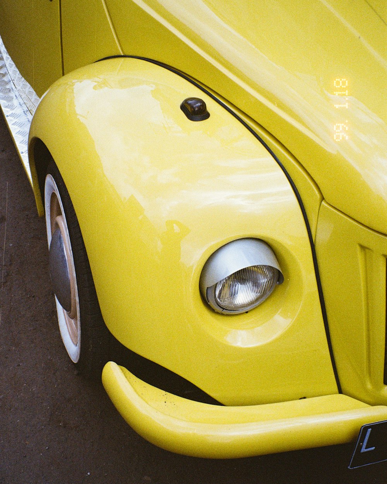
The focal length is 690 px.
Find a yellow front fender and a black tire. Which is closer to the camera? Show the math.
Yellow front fender: pixel (179, 225), depth ≈ 151.6 cm
Black tire: pixel (83, 284), depth ≈ 170.2 cm
Depths: 151.6 < 170.2
Closer to the camera: yellow front fender
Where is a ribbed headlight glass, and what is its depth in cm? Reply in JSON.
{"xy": [245, 288], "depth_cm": 153.2}
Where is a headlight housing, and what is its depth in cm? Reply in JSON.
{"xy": [239, 276], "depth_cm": 151.8}
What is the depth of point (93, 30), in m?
2.106
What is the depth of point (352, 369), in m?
1.570
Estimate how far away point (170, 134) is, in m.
1.652
